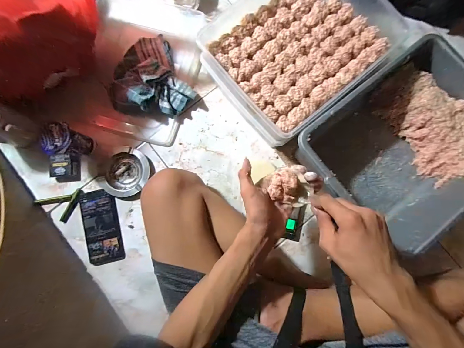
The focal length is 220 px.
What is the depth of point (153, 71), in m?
0.485
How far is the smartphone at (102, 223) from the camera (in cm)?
50.4
